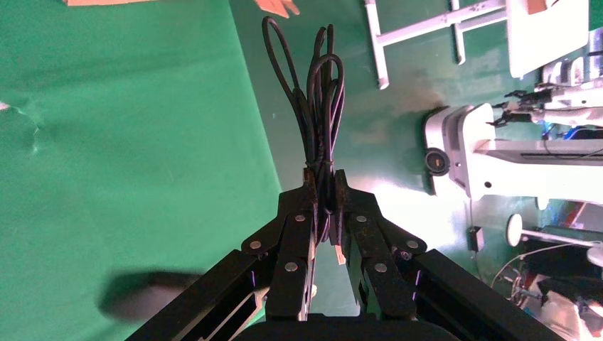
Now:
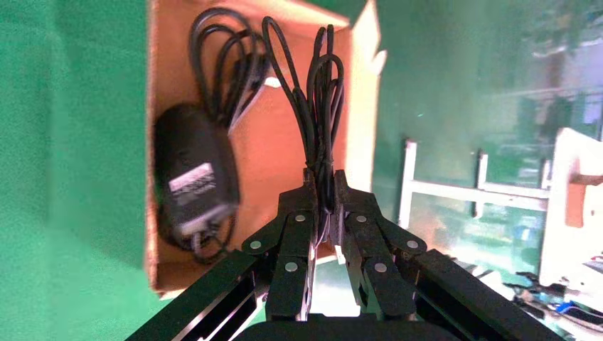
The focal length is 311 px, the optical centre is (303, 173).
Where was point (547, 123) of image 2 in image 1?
out of view
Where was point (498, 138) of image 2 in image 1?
out of view
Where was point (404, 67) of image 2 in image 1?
out of view
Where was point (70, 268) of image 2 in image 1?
out of view
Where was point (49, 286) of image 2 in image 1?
out of view
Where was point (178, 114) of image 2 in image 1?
out of view
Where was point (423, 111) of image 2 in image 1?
out of view
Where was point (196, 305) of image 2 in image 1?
on the gripper
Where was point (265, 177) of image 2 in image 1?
out of view
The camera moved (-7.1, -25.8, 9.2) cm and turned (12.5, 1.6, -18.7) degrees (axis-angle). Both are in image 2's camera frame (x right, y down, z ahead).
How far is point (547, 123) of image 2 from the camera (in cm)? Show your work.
Same point in image 1: out of view, so can't triangulate
Depth ~ 260.0 cm
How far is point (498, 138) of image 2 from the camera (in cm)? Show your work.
Same point in image 1: out of view, so can't triangulate
Depth ~ 227.7 cm
